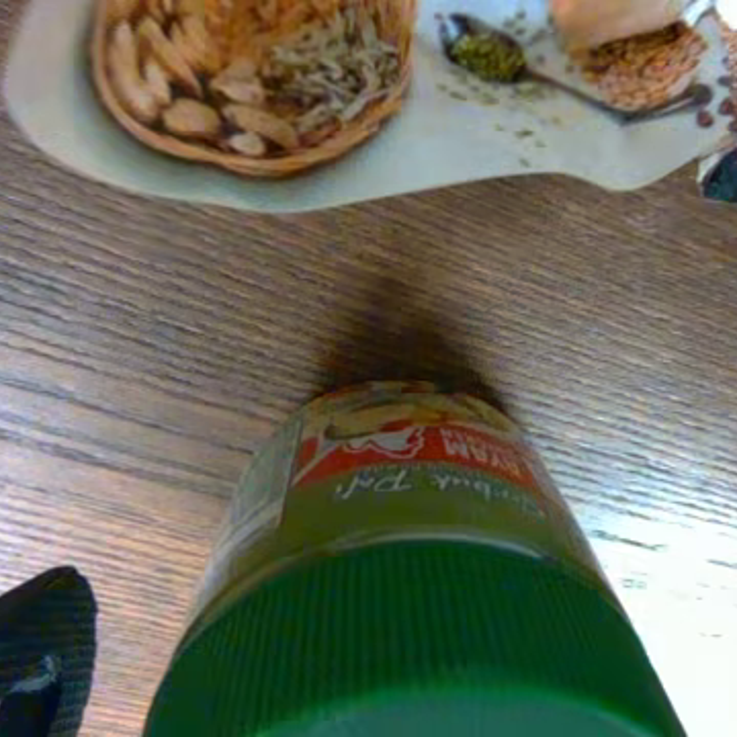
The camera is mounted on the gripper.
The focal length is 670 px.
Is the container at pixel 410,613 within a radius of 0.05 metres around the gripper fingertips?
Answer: yes
